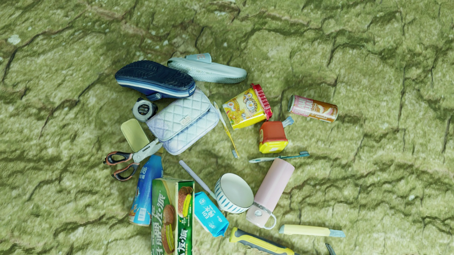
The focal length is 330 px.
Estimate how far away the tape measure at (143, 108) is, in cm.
97.4
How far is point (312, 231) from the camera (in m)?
0.935
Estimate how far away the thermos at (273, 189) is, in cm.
93.5
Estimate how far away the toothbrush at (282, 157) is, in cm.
99.1
